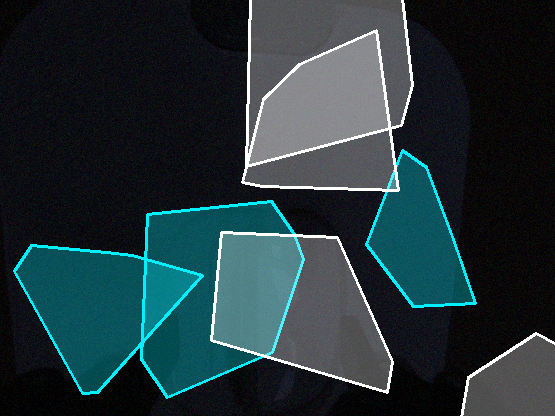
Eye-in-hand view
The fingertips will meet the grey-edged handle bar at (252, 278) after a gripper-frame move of 4 mm left, 28 mm up and 9 mm forward.
